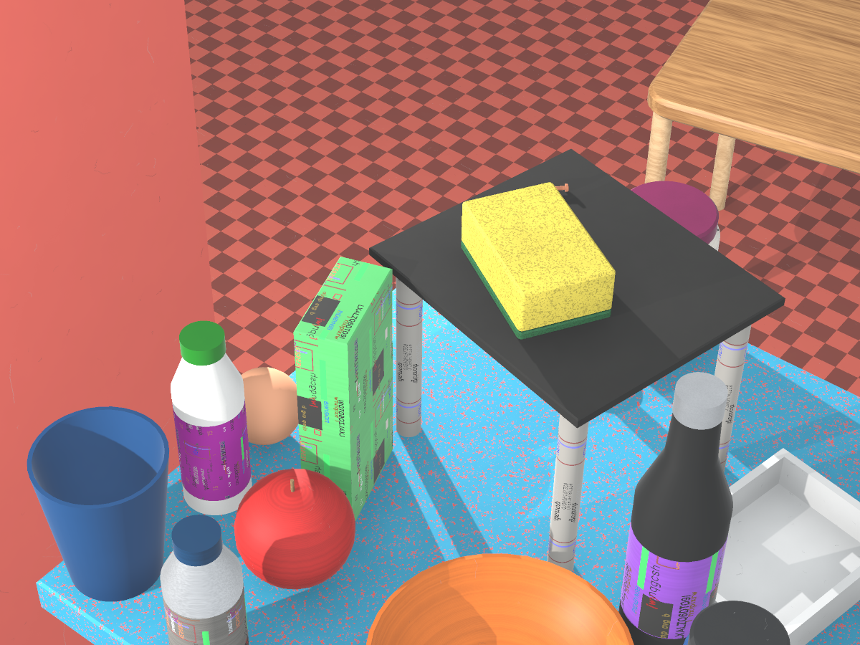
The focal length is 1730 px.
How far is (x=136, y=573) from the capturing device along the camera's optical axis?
3.766 ft

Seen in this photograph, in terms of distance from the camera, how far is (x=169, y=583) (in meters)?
1.06

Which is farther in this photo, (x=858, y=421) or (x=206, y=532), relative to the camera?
(x=858, y=421)

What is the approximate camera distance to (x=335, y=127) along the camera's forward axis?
10.133 ft

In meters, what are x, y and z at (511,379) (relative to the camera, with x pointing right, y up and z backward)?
(0.063, -0.044, -1.328)

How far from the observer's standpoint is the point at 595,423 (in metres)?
1.29

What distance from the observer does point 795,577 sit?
3.877 feet

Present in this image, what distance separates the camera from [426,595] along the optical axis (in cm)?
113.2

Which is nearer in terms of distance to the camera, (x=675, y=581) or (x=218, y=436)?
(x=675, y=581)

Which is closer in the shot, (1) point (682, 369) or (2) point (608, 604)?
(2) point (608, 604)

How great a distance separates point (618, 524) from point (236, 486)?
10.65 inches

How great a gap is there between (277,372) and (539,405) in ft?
0.66

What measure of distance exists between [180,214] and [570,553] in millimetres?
714

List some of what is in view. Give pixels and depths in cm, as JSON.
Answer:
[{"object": "bottle", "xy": [210, 422], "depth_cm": 116.0}, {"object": "ball", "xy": [269, 405], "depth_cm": 123.6}]

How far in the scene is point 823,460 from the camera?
1.27m

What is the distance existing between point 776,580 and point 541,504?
0.565ft

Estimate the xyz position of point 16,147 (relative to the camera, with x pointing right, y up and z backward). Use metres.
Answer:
(-0.359, 0.152, -1.504)

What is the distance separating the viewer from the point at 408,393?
125.0cm
